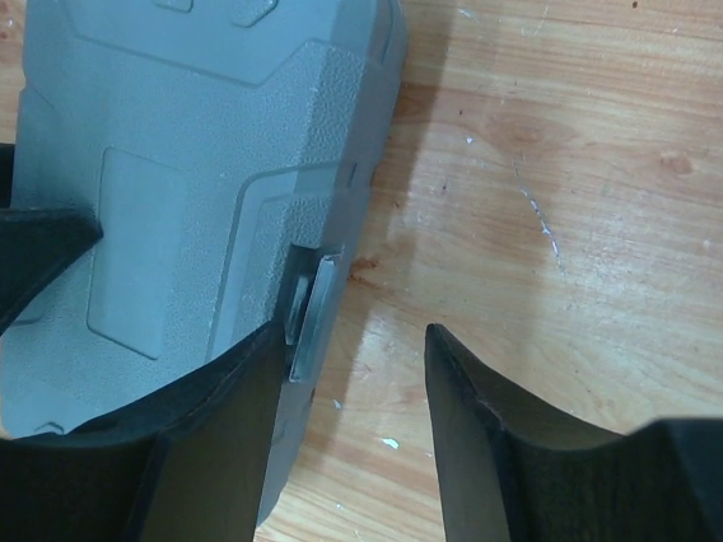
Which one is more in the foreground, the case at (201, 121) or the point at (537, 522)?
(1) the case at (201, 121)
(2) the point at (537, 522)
(2)
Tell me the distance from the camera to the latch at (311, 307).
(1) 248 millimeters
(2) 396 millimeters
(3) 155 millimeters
(3)
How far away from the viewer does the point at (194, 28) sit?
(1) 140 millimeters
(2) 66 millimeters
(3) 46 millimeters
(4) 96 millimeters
(1)
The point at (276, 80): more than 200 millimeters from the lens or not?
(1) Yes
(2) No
(2)
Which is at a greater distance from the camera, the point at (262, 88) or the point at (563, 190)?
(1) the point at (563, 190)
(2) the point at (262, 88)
(1)
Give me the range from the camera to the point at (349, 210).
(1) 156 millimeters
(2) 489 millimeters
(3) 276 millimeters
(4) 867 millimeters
(1)
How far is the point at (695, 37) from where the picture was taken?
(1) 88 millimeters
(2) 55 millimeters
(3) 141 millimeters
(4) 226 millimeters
(3)
